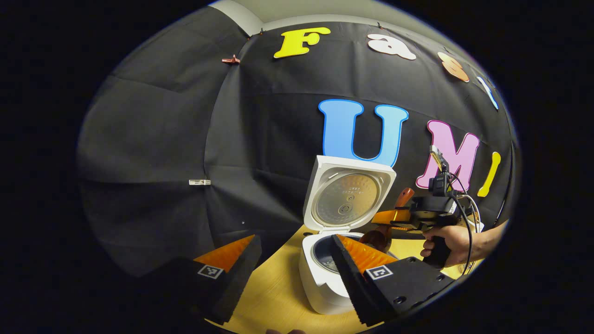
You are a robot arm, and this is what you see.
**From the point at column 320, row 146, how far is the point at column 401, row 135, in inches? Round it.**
12

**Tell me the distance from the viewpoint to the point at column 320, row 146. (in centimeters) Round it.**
55

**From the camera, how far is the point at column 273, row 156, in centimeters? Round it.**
64

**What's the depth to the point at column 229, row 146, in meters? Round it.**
0.62

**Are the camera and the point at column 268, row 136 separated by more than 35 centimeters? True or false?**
True

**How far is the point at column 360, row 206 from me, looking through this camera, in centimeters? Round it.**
40

